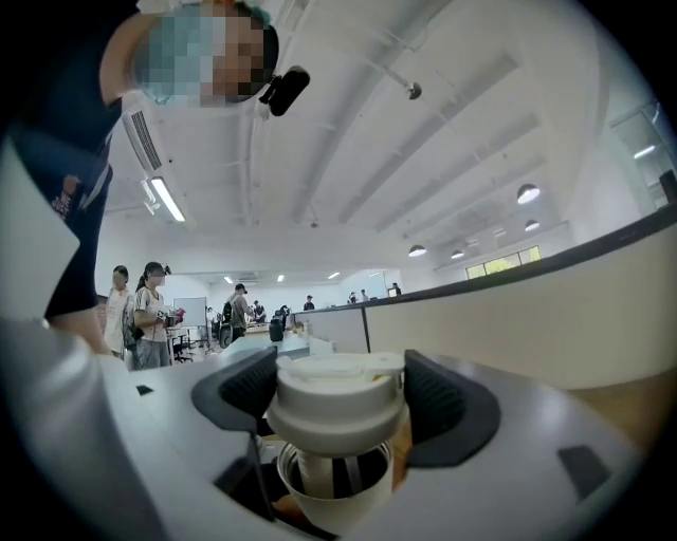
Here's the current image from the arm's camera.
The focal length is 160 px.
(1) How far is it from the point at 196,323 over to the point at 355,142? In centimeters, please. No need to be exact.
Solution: ~619 centimeters
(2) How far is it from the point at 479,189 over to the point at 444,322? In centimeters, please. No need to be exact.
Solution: ~520 centimeters
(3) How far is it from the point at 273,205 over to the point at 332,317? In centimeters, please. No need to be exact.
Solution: ~350 centimeters
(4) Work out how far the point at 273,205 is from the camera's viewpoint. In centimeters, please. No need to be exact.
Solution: ~352 centimeters
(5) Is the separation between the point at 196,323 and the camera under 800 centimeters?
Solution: yes
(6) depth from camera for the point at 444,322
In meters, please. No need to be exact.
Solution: ~0.41 meters
